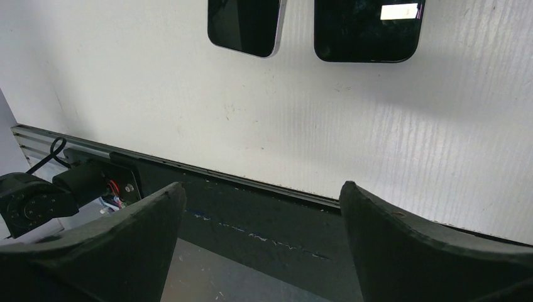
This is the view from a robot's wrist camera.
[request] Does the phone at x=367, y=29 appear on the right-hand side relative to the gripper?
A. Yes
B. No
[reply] A.
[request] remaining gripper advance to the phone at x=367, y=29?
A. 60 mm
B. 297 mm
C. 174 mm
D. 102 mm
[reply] D.
